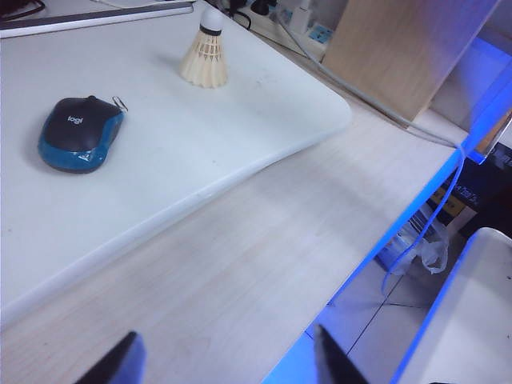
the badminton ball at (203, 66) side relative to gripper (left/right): left
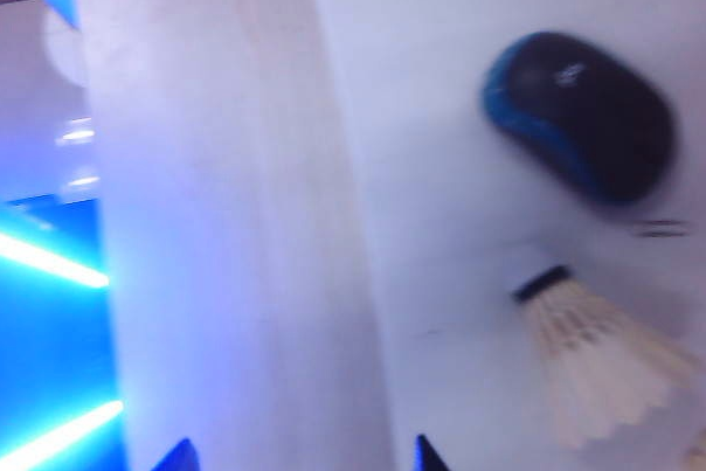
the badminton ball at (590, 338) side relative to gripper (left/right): right
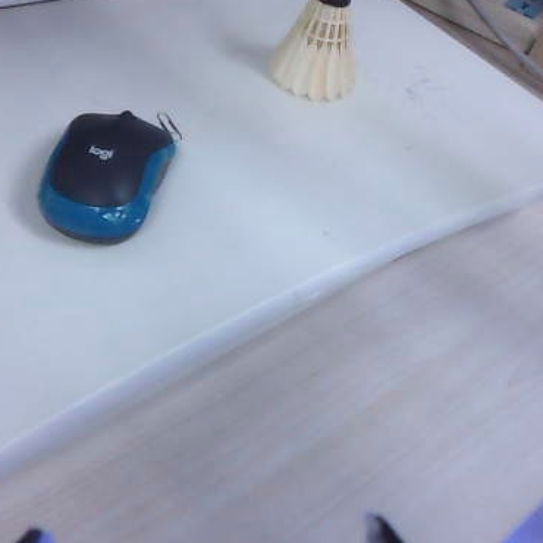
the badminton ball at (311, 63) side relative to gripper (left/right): right
